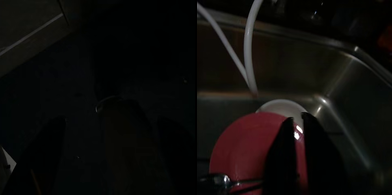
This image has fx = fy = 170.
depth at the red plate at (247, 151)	27.0 cm
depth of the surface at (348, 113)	49.3 cm
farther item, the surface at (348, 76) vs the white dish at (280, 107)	the surface at (348, 76)
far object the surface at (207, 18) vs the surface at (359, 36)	the surface at (359, 36)
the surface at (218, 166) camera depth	23.9 cm
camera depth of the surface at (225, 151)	26.0 cm
